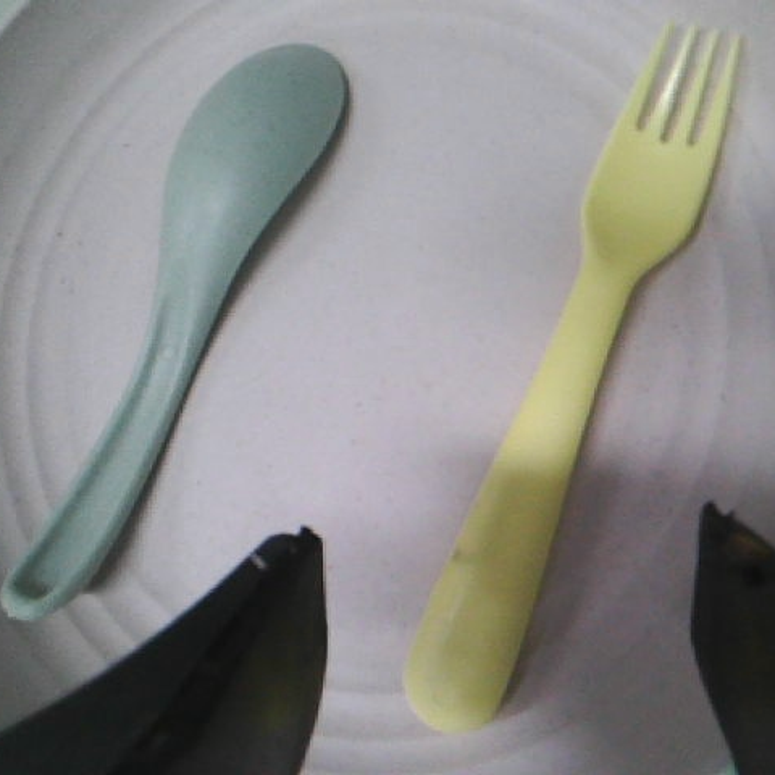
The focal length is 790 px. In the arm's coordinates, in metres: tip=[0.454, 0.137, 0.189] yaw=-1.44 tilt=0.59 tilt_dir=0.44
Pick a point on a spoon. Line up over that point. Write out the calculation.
Spoon: at (259, 129)
Spot straight below the gripper: (563, 565)
Gap right in the image: about -0.064 m
Gap up in the image: about 0.100 m
Image right, in the arm's axes = (cos(yaw), sin(yaw)) = (cos(-1.44), sin(-1.44)) = (0.130, -0.991)
Image up, in the arm's axes = (-sin(yaw), cos(yaw)) = (0.991, 0.130)
Move = gap right * image right + gap up * image up = -0.064 * (0.130, -0.991) + 0.100 * (0.991, 0.130) = (0.091, 0.076) m
Goal = tip + move = (0.454, 0.137) + (0.091, 0.076) = (0.545, 0.213) m
Length of the move = sqrt(0.091^2 + 0.076^2) = 0.119 m
Lined up before moving (within 0.02 m)? 0.119 >= 0.02, so no
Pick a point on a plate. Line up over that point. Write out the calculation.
Plate: at (362, 378)
Spot straight below the gripper: (563, 565)
Gap right in the image: about -0.046 m
Gap up in the image: about 0.044 m
Image right, in the arm's axes = (cos(yaw), sin(yaw)) = (cos(-1.44), sin(-1.44)) = (0.130, -0.991)
Image up, in the arm's axes = (-sin(yaw), cos(yaw)) = (0.991, 0.130)
Move = gap right * image right + gap up * image up = -0.046 * (0.130, -0.991) + 0.044 * (0.991, 0.130) = (0.038, 0.051) m
Goal = tip + move = (0.454, 0.137) + (0.038, 0.051) = (0.492, 0.188) m
Length of the move = sqrt(0.038^2 + 0.051^2) = 0.064 m
Lined up before moving (within 0.02 m)? 0.064 >= 0.02, so no
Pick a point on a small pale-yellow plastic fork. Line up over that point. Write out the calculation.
Small pale-yellow plastic fork: at (653, 173)
Spot straight below the gripper: (563, 565)
Gap right in the image: about 0.024 m
Gap up in the image: about 0.087 m
Image right, in the arm's axes = (cos(yaw), sin(yaw)) = (cos(-1.44), sin(-1.44)) = (0.130, -0.991)
Image up, in the arm's axes = (-sin(yaw), cos(yaw)) = (0.991, 0.130)
Move = gap right * image right + gap up * image up = 0.024 * (0.130, -0.991) + 0.087 * (0.991, 0.130) = (0.089, -0.012) m
Goal = tip + move = (0.454, 0.137) + (0.089, -0.012) = (0.543, 0.125) m
Length of the move = sqrt(0.089^2 + (-0.012)^2) = 0.090 m
Lined up before moving (within 0.02 m)? 0.090 >= 0.02, so no
